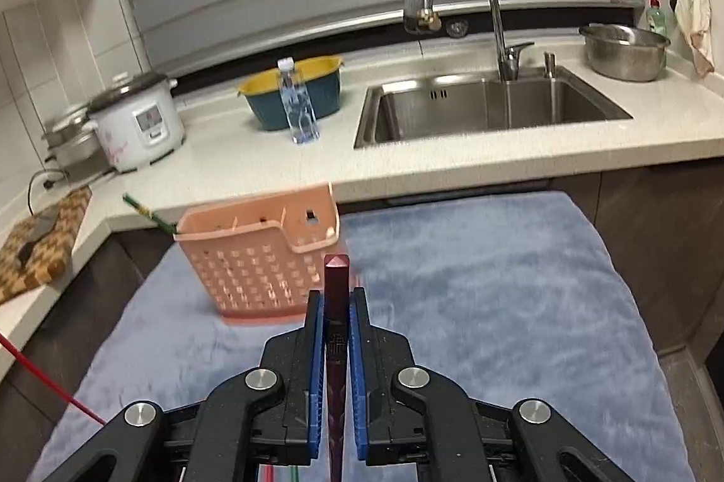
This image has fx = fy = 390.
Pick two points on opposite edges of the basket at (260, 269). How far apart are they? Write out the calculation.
Actual span ≈ 15.8 cm
Edge pixels: (251, 197), (275, 321)
Span in pixels = √((275 - 251)² + (321 - 197)²) = 126 px
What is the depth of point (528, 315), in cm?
37.3
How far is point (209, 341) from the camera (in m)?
0.47
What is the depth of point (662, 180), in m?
0.55
